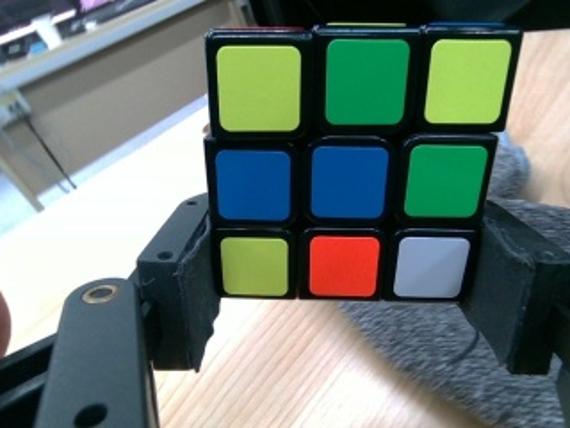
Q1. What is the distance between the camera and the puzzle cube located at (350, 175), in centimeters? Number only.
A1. 8.1

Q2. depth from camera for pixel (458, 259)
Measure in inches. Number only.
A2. 3.3

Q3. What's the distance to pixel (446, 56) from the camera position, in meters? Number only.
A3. 0.071

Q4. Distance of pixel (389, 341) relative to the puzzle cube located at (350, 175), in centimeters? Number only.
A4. 10.7

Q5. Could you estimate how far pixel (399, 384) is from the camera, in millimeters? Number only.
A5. 169

